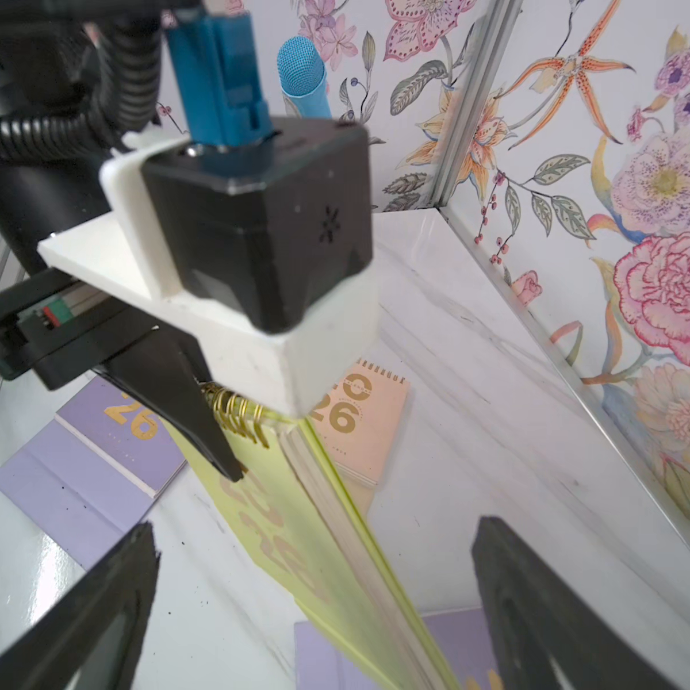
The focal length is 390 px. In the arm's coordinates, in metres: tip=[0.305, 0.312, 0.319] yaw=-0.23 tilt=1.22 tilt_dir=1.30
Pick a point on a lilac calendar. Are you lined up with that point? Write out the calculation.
Lilac calendar: at (85, 478)
Going straight down, the gripper lands at: (270, 666)
Error right in the picture ≈ -0.199 m
Error up in the picture ≈ 0.135 m
Picture right, in the arm's axes = (cos(yaw), sin(yaw)) = (cos(-0.23), sin(-0.23)) = (0.974, -0.228)
Picture up, in the arm's axes = (-sin(yaw), cos(yaw)) = (0.228, 0.974)
Move = error right × picture right + error up × picture up = -0.199 × (0.974, -0.228) + 0.135 × (0.228, 0.974) = (-0.163, 0.177) m
New position = tip + move = (0.305, 0.312) + (-0.163, 0.177) = (0.142, 0.489) m
Distance to move = √((-0.163)² + 0.177²) = 0.241 m
Lined up (within 0.02 m)? 0.241 ≥ 0.02, so no
